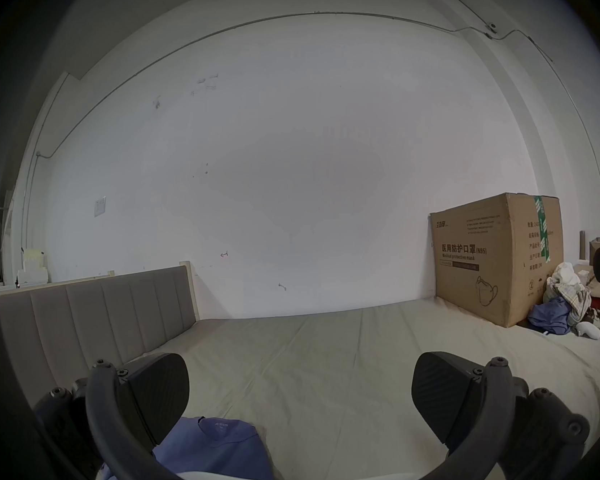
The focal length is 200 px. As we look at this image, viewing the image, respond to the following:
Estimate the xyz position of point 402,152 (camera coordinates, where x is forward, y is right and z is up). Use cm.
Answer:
(110.1, 63.2, 55.4)

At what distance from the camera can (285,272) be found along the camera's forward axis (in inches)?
45.03

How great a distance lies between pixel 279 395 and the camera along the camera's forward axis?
0.419 metres

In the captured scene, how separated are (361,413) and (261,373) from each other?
1.085 feet

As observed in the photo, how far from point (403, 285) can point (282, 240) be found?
29.83 inches

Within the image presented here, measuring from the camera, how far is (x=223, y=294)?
3.838 feet

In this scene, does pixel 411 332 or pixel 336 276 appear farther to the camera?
pixel 336 276

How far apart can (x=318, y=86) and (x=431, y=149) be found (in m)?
0.866

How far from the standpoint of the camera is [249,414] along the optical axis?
0.346 metres

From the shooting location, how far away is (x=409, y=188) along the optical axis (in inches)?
43.09

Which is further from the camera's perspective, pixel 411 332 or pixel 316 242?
pixel 316 242

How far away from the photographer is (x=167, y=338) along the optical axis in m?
0.812

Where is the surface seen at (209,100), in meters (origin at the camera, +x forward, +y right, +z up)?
(1.240, -0.685, 1.076)

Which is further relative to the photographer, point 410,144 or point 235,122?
point 235,122

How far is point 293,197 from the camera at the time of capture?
3.789 ft

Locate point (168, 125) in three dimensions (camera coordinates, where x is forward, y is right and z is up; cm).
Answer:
(126.5, -104.9, 94.1)

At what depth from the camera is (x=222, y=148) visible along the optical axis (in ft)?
3.963

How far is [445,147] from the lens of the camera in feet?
3.512

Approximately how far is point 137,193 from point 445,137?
2.304m

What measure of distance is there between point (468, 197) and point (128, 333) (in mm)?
2020

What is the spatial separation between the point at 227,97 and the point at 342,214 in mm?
1197
